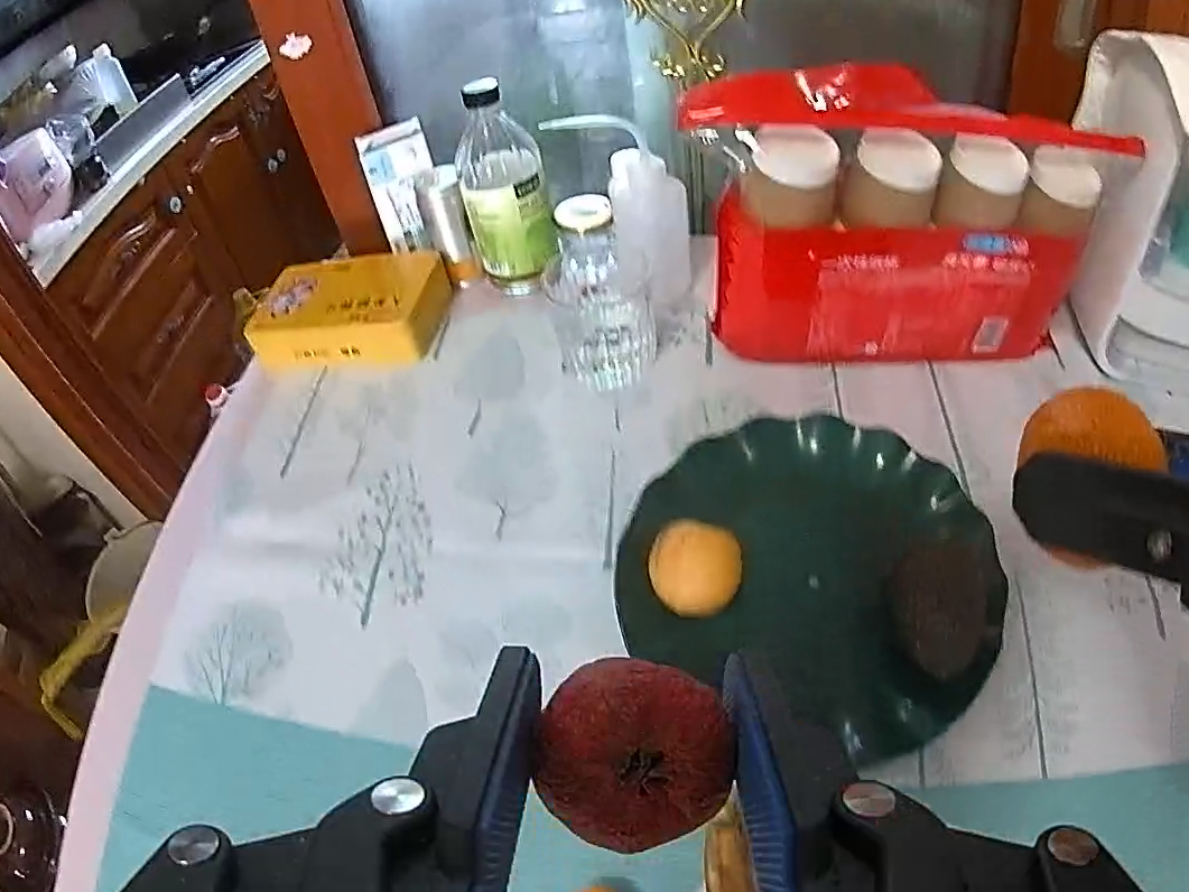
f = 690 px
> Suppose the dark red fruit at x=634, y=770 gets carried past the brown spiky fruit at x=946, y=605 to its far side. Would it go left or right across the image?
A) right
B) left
A
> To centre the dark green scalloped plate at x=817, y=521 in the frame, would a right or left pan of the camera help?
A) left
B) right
B
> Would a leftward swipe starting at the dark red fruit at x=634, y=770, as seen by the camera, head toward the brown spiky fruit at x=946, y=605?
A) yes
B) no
B
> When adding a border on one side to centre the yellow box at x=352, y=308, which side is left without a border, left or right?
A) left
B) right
B
